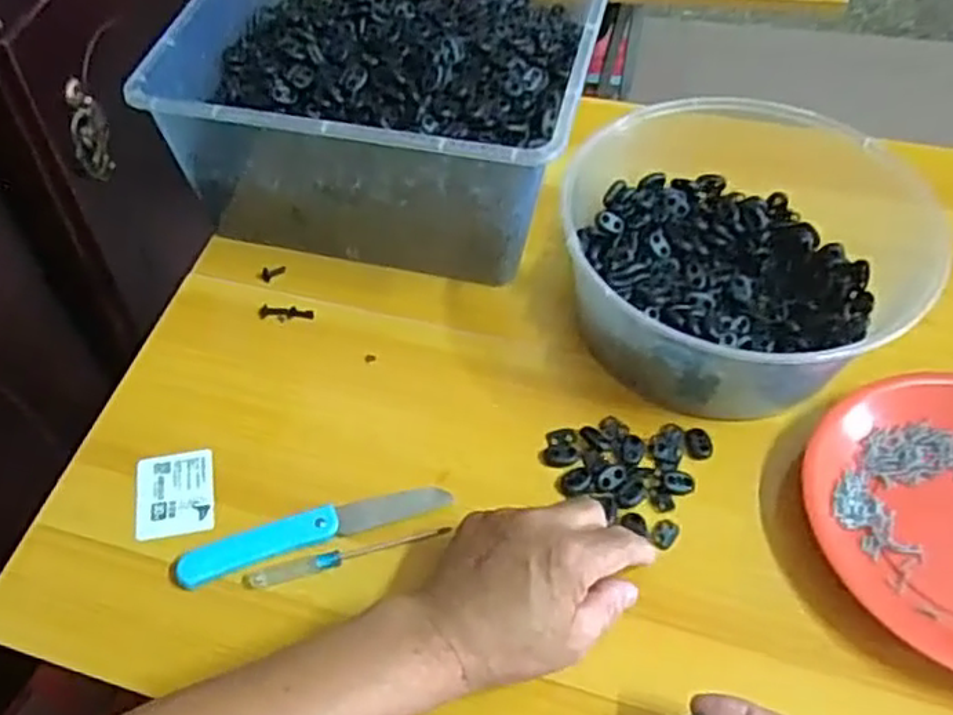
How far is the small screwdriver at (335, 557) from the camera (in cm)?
50.3
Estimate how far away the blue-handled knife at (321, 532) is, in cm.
51.3
